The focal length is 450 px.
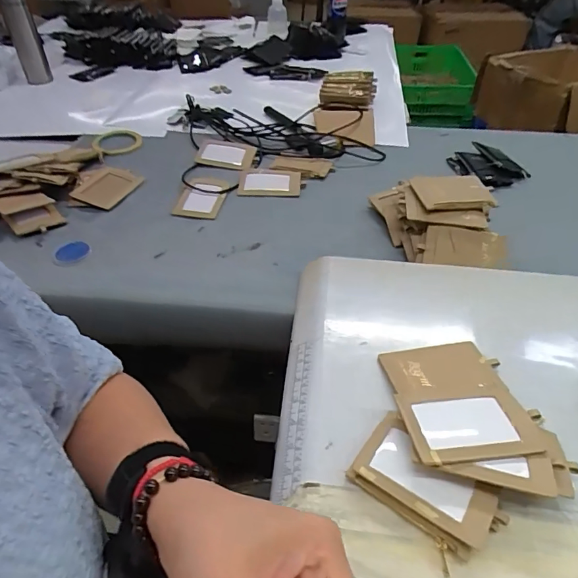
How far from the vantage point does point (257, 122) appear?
954 millimetres

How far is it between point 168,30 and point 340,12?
51.9 cm

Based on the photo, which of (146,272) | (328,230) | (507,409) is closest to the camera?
(507,409)

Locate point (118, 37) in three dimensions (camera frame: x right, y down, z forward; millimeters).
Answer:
(-425, -626, 1120)

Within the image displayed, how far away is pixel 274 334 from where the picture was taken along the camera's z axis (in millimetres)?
609

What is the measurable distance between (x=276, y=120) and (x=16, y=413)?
2.689ft

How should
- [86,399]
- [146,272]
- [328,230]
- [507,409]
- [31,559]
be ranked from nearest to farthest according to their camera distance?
[31,559] → [86,399] → [507,409] → [146,272] → [328,230]

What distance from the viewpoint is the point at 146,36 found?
1.175m

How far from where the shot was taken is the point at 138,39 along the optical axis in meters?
1.142

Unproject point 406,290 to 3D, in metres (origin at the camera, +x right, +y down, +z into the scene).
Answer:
(0.146, 0.002, 0.559)

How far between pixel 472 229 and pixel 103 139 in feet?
2.259

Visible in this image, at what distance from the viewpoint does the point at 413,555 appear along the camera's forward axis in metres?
0.356

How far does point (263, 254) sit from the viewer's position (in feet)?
2.189

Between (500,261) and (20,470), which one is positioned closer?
(20,470)

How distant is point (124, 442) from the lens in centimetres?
34.3

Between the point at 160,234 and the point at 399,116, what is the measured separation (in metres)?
0.852

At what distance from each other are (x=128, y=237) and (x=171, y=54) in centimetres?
70.9

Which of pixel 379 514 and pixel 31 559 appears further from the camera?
pixel 379 514

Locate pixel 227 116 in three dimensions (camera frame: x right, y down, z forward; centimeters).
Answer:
(-13.0, -36.4, 94.9)

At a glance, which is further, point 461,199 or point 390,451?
point 461,199

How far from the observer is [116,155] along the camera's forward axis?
2.768 feet

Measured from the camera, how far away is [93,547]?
268 millimetres

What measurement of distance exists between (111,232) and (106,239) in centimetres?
1.8
